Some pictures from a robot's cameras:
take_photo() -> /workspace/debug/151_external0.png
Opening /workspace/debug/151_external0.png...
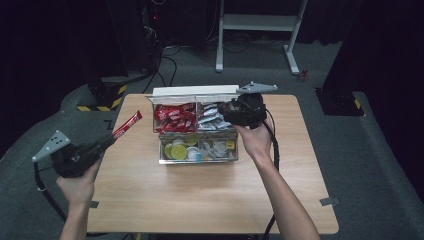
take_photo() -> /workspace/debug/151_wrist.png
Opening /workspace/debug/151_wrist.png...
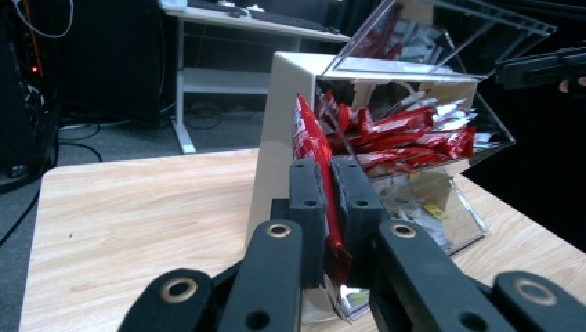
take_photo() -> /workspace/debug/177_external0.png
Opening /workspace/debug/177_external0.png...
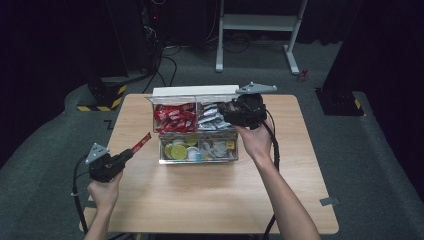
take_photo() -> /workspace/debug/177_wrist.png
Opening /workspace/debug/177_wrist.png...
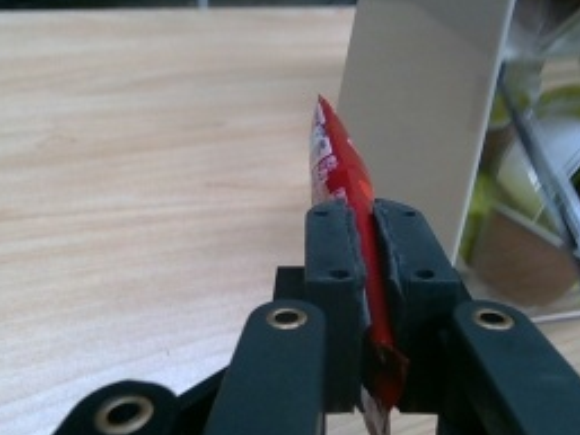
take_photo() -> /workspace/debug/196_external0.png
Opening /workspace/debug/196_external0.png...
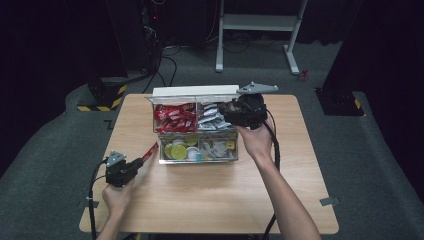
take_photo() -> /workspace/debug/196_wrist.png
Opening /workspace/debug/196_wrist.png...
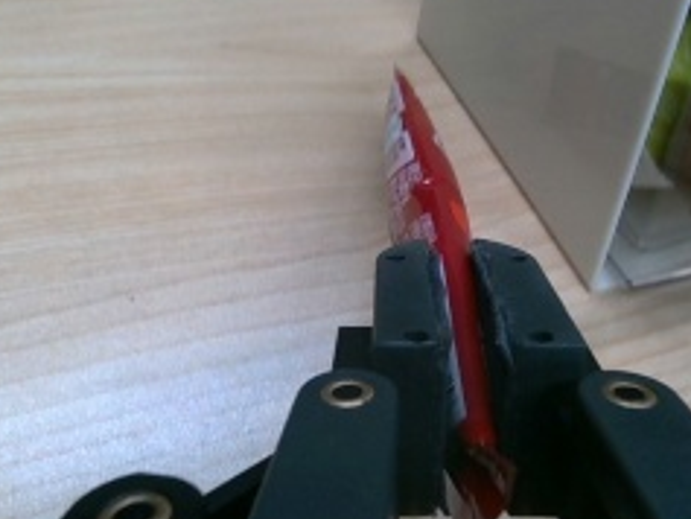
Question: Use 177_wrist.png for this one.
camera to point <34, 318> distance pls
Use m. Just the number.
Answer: 0.215

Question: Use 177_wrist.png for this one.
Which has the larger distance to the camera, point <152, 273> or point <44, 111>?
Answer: point <44, 111>

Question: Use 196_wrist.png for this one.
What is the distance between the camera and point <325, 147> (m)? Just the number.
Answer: 0.200

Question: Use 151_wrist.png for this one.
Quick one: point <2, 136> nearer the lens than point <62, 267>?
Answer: no

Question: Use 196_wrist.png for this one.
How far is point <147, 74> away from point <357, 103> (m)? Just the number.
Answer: 0.070

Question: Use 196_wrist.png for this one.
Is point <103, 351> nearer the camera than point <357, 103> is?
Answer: yes

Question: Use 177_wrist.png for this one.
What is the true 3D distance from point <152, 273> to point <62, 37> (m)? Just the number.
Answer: 0.244

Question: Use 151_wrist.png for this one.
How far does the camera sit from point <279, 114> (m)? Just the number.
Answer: 0.280

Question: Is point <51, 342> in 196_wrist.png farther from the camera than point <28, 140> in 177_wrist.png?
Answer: no

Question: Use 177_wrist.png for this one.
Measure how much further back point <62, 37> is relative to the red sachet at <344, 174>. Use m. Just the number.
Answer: 0.254

